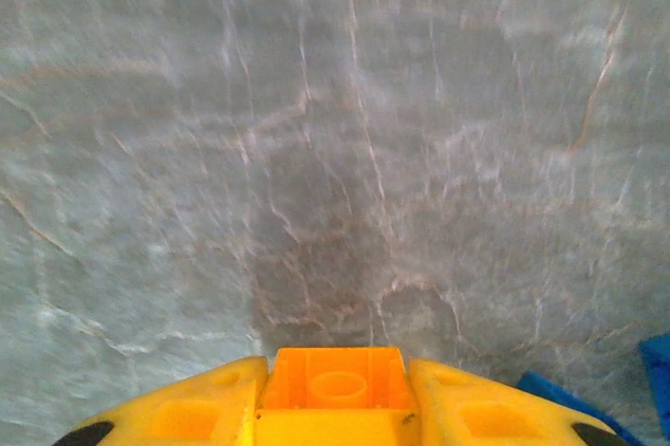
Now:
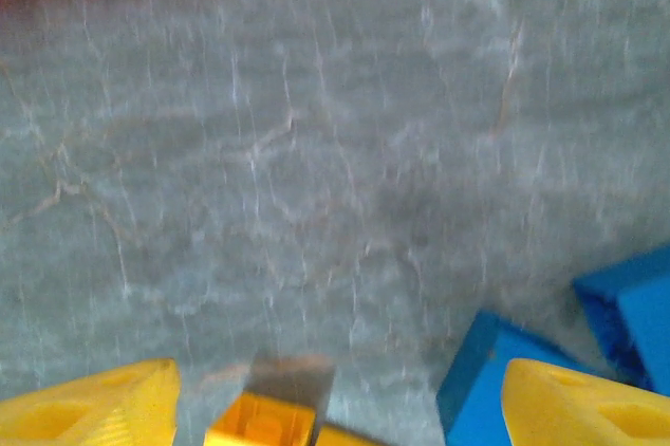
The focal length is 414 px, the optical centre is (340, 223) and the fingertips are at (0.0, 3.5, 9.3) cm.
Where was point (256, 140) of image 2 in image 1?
[253, 123]
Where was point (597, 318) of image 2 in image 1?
[663, 390]
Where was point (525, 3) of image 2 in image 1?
out of view
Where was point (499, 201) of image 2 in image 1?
[567, 238]
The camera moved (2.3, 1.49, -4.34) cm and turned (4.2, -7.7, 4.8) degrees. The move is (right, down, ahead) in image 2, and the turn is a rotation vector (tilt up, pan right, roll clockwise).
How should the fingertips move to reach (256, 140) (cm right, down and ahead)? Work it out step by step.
Match in image 1: (253, 123)
Lens distortion: small
With the camera's turn undone = (253, 123) rotated by (-4.2, 7.7, -4.8) degrees = (304, 161)
Shift in x = 304 - 256 = 48 px
Pixels from centre = 304 - 340 = -36 px
Depth = (focal length * move right - pixels from centre * move ahead) / shift = (414 * 2.3 - (-36) * (-4.34)) / 48 = (952.2 - 156.24) / 48 = 795.96 / 48 = 16.6 cm
Right of the camera = (x - centre x) * depth / focal length = (256 - 340) * 16.6 / 414 = -3.4 cm
Down from the camera = (y - centre y) * depth / focal length = (140 - 223) * 16.6 / 414 = -3.3 cm
Offset = (right, down, depth) - fingertips = (-3.4, -3.3, 16.6) - (0.0, 3.5, 9.3) = (-3.4, -6.8, 7.3) cm
Would the fingertips close on that exact spot? no
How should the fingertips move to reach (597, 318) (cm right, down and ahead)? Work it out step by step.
Match in image 1: (663, 390)
Lens distortion: small
With the camera's turn undone = (663, 390) rotated by (-4.2, 7.7, -4.8) degrees = (795, 416)
Shift in x = 795 - 597 = 198 px
Pixels from centre = 795 - 340 = 455 px
Depth = (focal length * move right - pixels from centre * move ahead) / shift = (414 * 2.3 - 455 * (-4.34)) / 198 = (952.2 - (-1974.7)) / 198 = 2926.9 / 198 = 14.8 cm
Right of the camera = (x - centre x) * depth / focal length = (597 - 340) * 14.8 / 414 = 9.2 cm
Down from the camera = (y - centre y) * depth / focal length = (318 - 223) * 14.8 / 414 = 3.4 cm
Offset = (right, down, depth) - fingertips = (9.2, 3.4, 14.8) - (0.0, 3.5, 9.3) = (9.2, -0.1, 5.5) cm
Would the fingertips close on that exact spot? no
